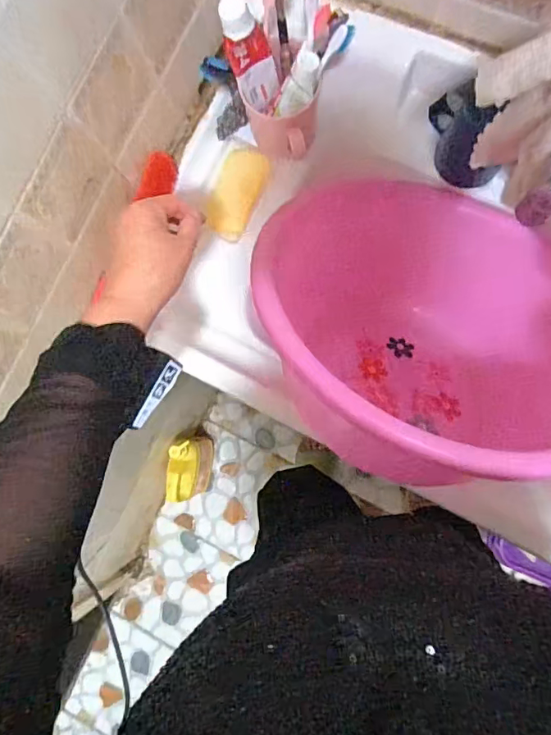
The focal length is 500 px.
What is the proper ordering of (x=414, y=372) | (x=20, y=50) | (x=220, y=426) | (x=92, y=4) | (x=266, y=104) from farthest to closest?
(x=220, y=426) > (x=414, y=372) > (x=266, y=104) > (x=92, y=4) > (x=20, y=50)

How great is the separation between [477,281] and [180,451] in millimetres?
781

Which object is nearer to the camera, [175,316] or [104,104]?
[104,104]

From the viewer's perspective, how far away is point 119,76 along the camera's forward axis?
1.581 ft

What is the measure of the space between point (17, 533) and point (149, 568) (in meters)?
1.177

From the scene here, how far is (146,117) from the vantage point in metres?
0.543

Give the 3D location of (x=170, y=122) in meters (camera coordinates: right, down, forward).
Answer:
(-0.124, -0.288, 0.583)

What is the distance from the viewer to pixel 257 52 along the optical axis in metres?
0.483

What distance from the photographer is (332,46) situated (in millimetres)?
479

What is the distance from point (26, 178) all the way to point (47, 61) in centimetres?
9.4

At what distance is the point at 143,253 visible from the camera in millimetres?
381

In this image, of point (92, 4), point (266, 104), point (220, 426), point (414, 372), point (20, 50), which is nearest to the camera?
point (20, 50)

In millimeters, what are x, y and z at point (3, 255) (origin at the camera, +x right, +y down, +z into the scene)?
(-245, -101, 448)

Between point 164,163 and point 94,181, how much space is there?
0.111 meters

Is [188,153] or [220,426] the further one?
[220,426]

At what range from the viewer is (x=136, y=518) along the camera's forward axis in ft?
3.977

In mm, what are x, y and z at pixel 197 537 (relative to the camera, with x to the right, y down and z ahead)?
(-215, 466, 1360)

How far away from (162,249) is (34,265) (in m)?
0.178

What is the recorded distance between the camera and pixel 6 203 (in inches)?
16.67

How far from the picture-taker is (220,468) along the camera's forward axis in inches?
53.14

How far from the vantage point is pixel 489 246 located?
0.610 m

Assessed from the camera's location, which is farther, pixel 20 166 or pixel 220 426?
pixel 220 426

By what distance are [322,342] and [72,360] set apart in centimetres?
33.3
